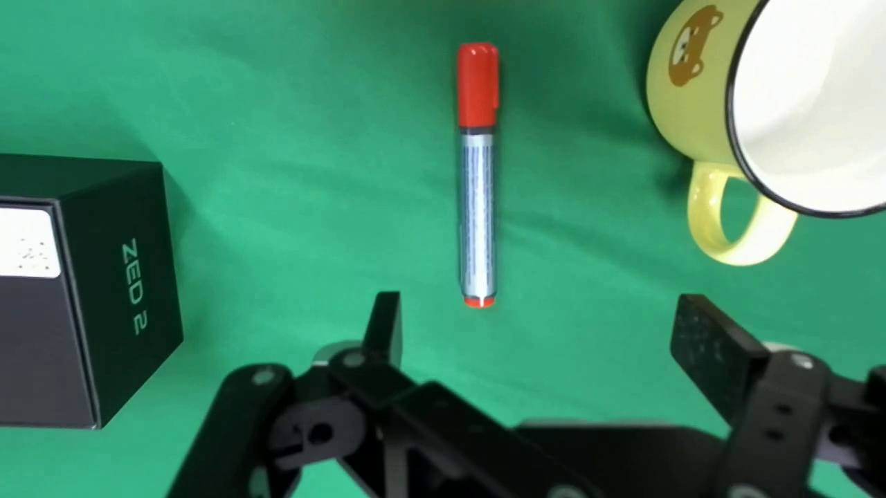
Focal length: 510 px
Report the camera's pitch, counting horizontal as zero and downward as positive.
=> about 70 degrees
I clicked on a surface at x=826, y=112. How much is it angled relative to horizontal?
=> about 86 degrees
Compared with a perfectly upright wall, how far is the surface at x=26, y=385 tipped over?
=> about 90 degrees
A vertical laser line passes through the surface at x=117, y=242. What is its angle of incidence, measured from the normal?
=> about 89 degrees
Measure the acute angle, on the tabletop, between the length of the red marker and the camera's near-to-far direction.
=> about 3 degrees
